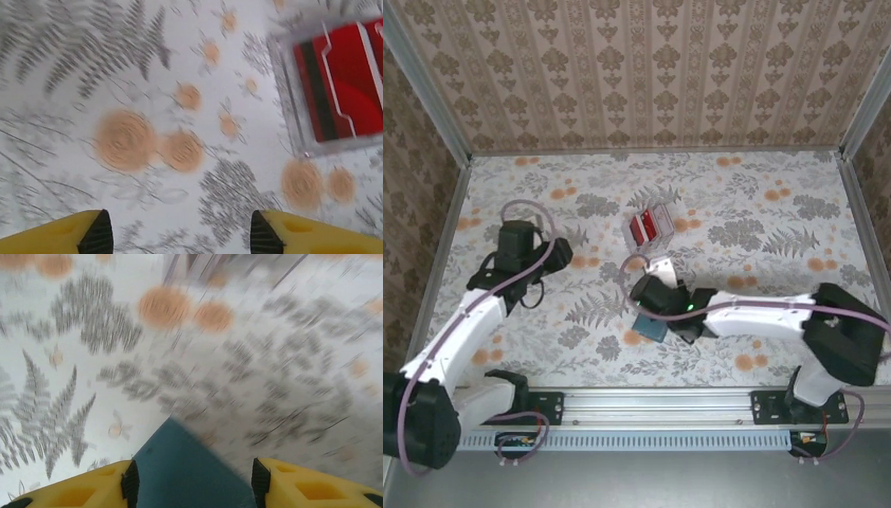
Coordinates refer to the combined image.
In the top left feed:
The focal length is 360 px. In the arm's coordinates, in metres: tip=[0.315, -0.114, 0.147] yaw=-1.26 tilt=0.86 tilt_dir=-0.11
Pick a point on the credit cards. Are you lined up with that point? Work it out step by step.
Credit cards: pixel (357, 86)
Where the gripper would land if lowered straight down: (85, 217)
Offset right in the image ≈ 0.187 m
Offset up in the image ≈ 0.092 m
Image right, in the arm's axes = (cos(yaw), sin(yaw)) = (cos(-1.26), sin(-1.26)) = (0.306, -0.952)
Image up, in the arm's axes = (-sin(yaw), cos(yaw)) = (0.952, 0.306)
Move = offset right × image right + offset up × image up = 0.187 × (0.306, -0.952) + 0.092 × (0.952, 0.306) = (0.145, -0.150) m
New position = tip + move = (0.315, -0.114) + (0.145, -0.150) = (0.460, -0.264) m
Distance to move = √(0.145² + (-0.150)²) = 0.209 m
Lined up (within 0.02 m)? 0.209 ≥ 0.02, so no
